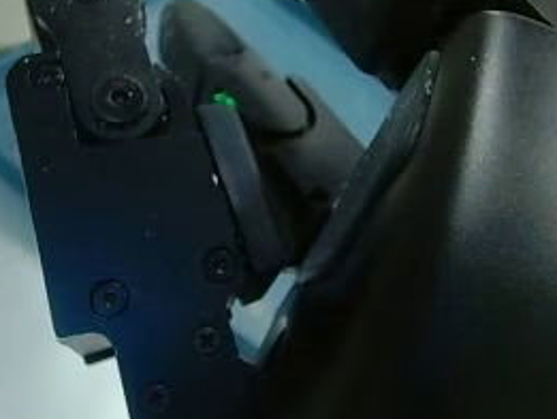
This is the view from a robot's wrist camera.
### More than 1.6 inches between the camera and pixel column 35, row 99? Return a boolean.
true

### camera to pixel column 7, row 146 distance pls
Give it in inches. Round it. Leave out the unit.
8

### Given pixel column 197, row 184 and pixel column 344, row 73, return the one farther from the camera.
pixel column 344, row 73

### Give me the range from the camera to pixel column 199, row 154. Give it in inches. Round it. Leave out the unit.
3

